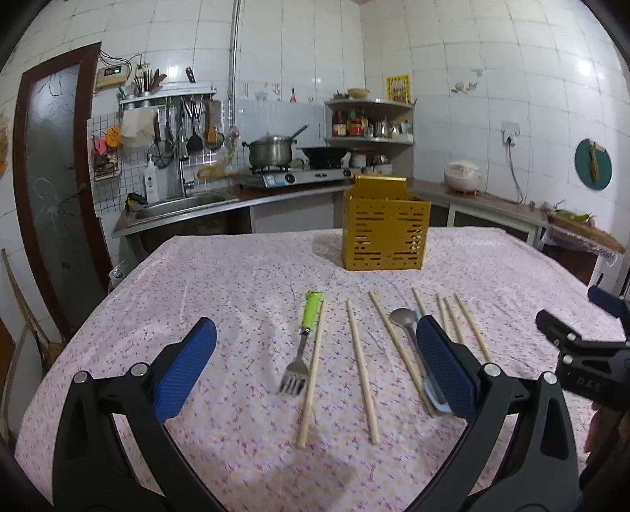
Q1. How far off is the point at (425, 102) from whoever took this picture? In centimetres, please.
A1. The distance from the camera to the point at (425, 102) is 158.6 centimetres.

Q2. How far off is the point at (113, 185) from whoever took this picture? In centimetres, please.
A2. The distance from the camera to the point at (113, 185) is 102.5 centimetres.

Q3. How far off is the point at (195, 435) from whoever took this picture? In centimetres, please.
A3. The distance from the camera to the point at (195, 435) is 14.6 centimetres.

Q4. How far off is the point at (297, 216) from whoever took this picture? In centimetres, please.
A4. The distance from the camera to the point at (297, 216) is 131.0 centimetres.

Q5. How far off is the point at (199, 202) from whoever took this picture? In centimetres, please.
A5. The distance from the camera to the point at (199, 202) is 110.1 centimetres.

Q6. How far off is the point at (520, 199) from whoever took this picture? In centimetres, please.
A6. The distance from the camera to the point at (520, 199) is 123.5 centimetres.

